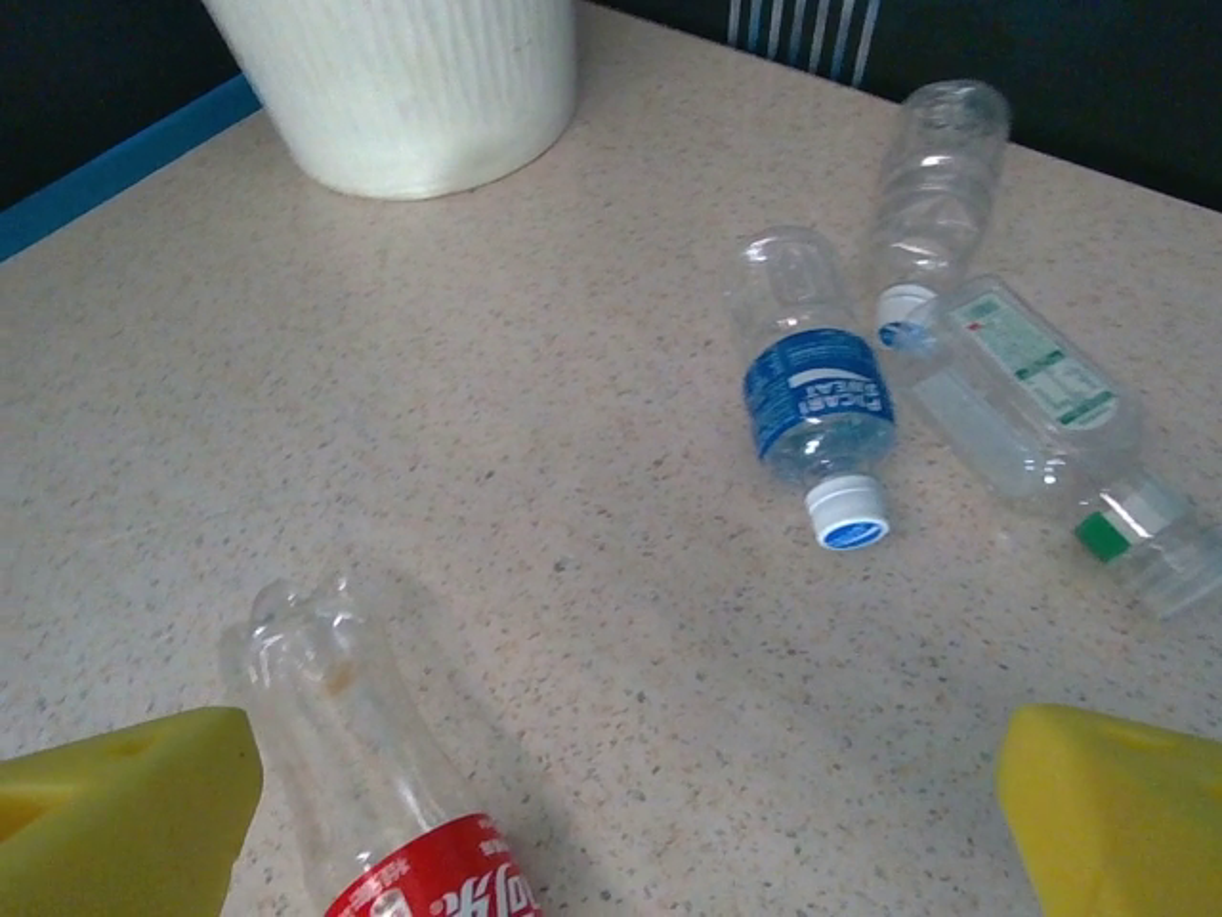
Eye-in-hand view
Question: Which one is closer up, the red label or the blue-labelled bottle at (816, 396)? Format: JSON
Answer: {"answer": "red label"}

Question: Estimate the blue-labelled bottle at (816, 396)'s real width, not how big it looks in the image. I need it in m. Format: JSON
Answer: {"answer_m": 0.059}

